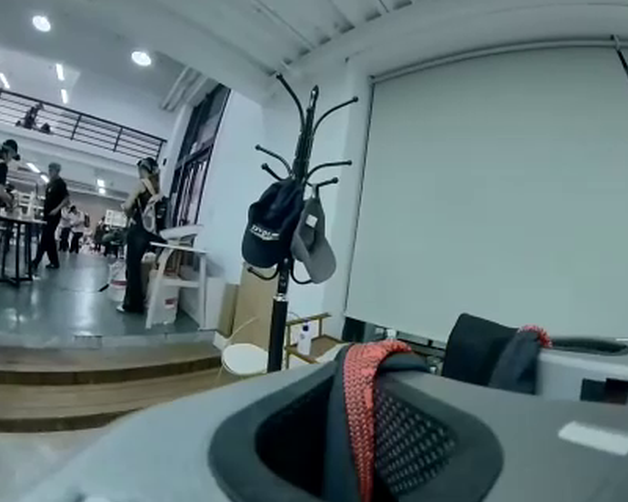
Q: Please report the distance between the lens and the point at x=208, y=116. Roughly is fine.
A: 15 ft
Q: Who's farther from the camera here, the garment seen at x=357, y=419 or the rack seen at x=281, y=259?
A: The rack
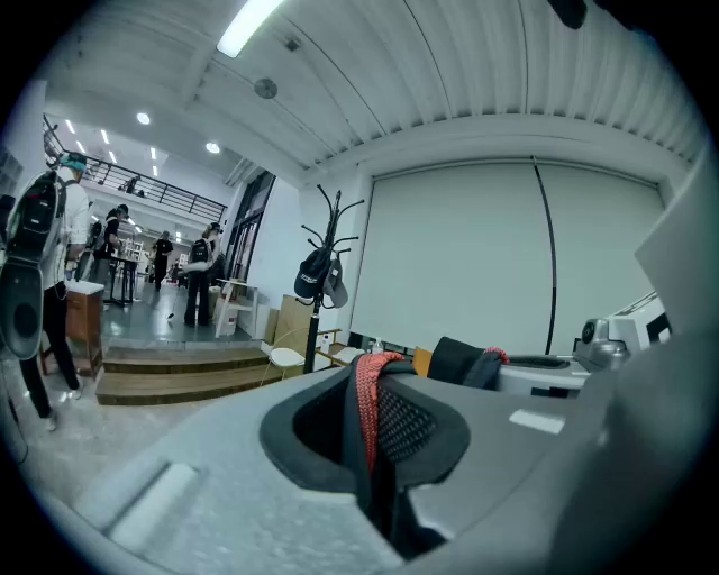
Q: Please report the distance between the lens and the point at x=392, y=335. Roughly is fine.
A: 5 ft
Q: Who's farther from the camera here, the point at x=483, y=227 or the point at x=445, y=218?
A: The point at x=445, y=218
